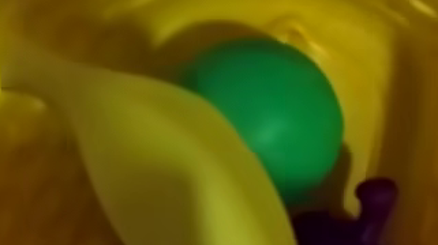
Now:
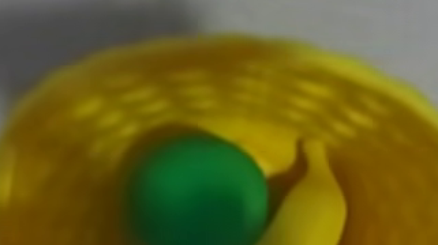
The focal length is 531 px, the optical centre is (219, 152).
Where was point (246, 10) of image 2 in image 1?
out of view
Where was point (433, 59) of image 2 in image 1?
out of view
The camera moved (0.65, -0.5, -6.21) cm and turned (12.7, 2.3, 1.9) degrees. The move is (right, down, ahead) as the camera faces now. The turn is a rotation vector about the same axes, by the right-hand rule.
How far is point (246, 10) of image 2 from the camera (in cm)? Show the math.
In image 1: out of view, so can't triangulate
Estimated depth: about 30.3 cm
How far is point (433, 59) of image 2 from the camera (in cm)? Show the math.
In image 1: out of view, so can't triangulate
Estimated depth: about 29.7 cm
